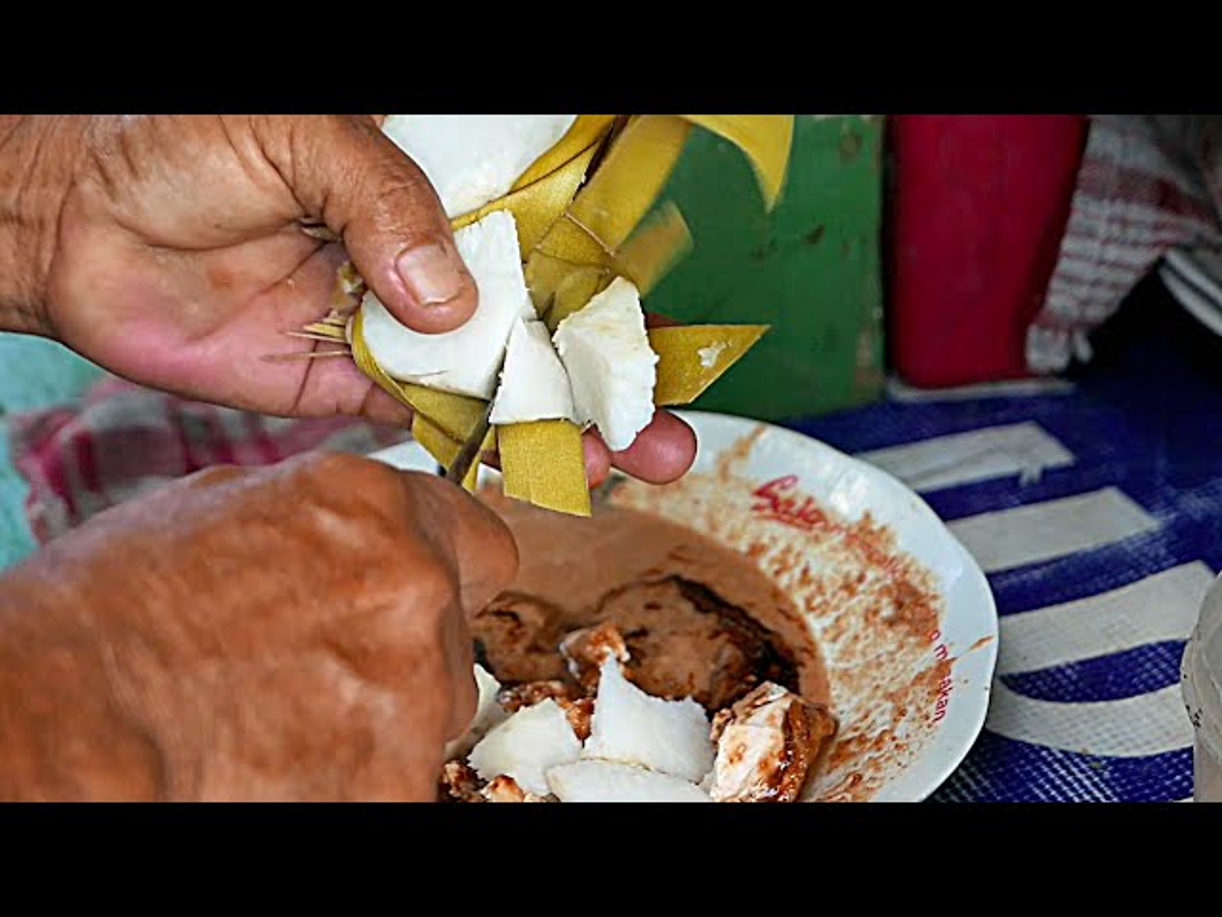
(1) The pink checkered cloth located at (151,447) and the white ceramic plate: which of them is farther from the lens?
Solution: the pink checkered cloth
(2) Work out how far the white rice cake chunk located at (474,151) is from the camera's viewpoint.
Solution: around 660 mm
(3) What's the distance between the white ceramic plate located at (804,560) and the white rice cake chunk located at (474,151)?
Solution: around 181 mm
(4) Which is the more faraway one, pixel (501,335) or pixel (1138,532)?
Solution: pixel (1138,532)
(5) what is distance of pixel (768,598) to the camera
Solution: around 716 mm
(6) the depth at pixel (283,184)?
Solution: around 655 mm
